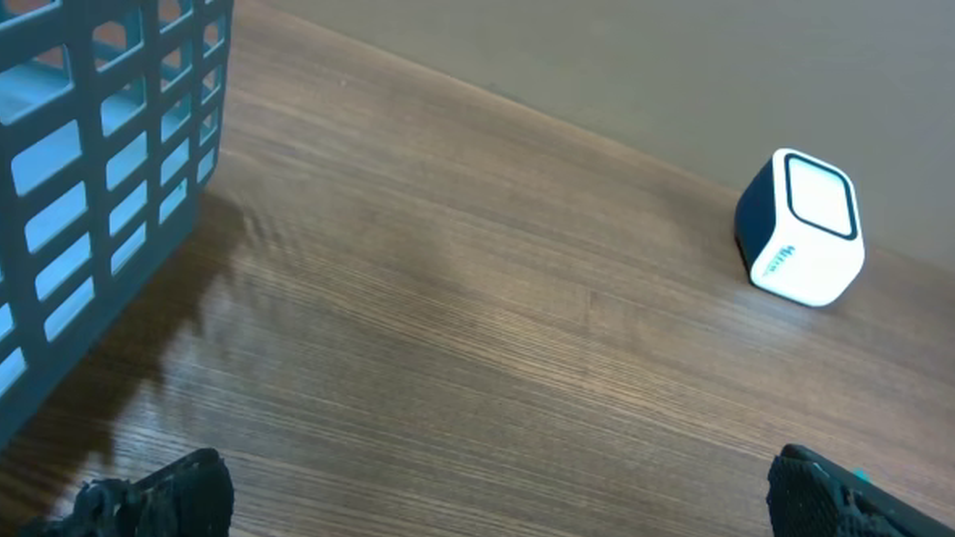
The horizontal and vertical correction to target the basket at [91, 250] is 0.148 m left and 0.003 m up.
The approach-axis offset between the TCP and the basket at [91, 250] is 0.103 m.
